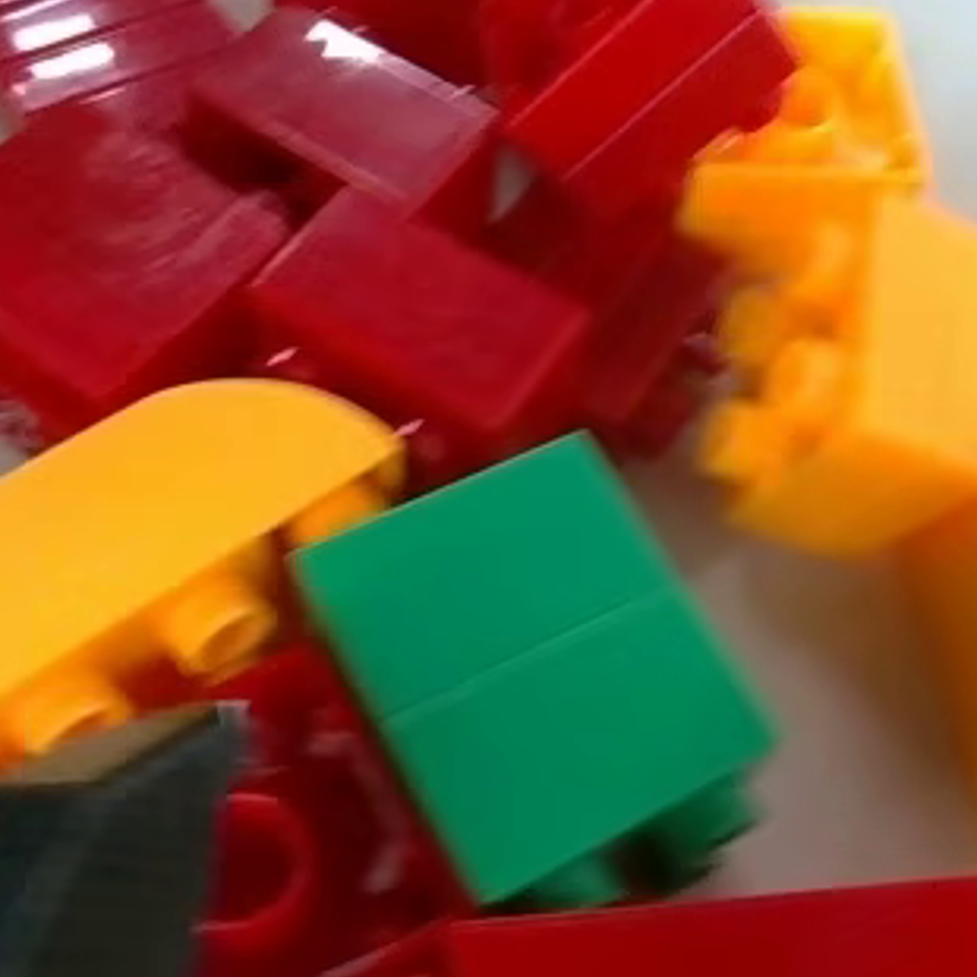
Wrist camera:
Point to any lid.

not in the image

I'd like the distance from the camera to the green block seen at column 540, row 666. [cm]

11.3 cm

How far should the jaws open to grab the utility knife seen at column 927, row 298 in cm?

not visible

